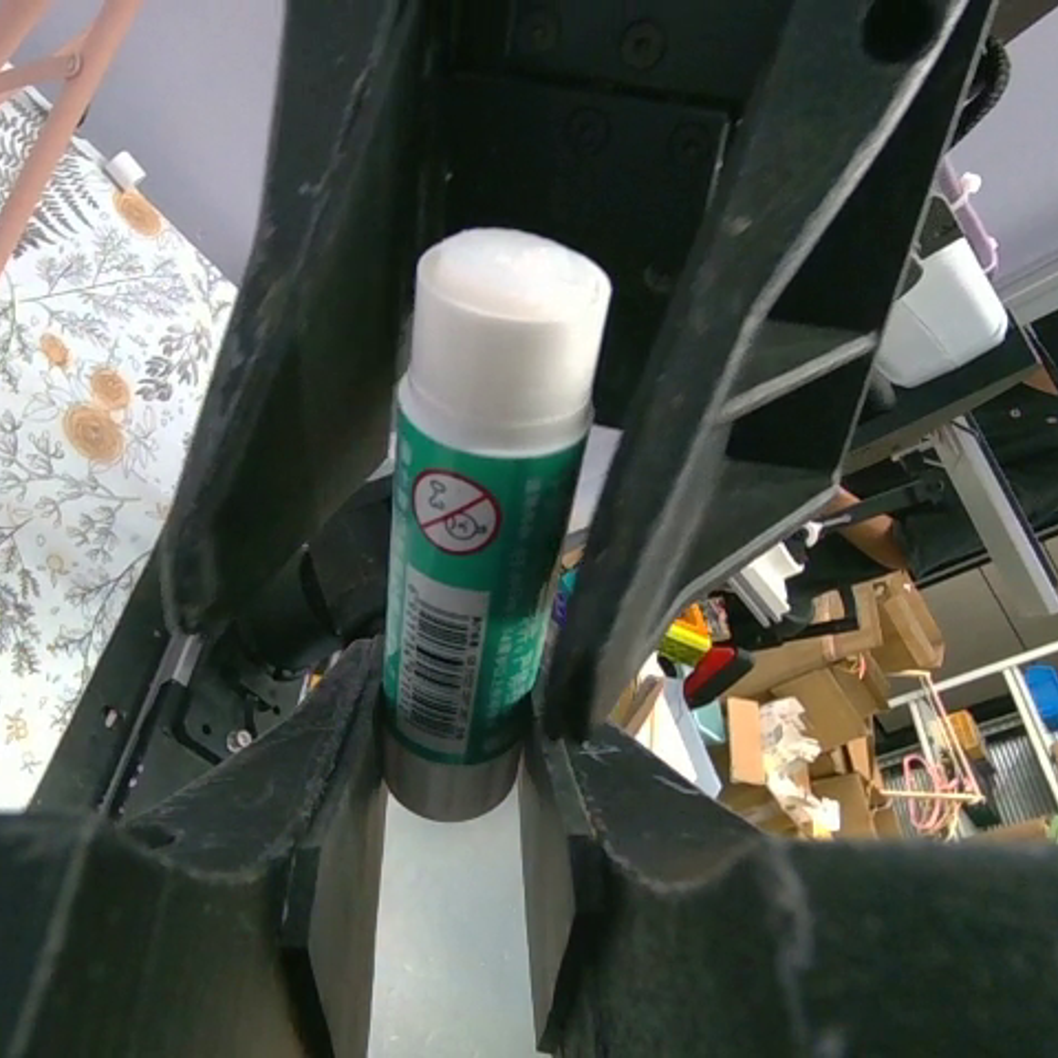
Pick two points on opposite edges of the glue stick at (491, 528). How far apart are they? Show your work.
True size ≈ 1.7 cm
Edges: (394, 513), (561, 539)
Size in the image = √((561 − 394)² + (539 − 513)²) = 169 px
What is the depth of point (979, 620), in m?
4.137
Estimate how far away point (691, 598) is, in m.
0.115
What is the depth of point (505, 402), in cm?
8.5
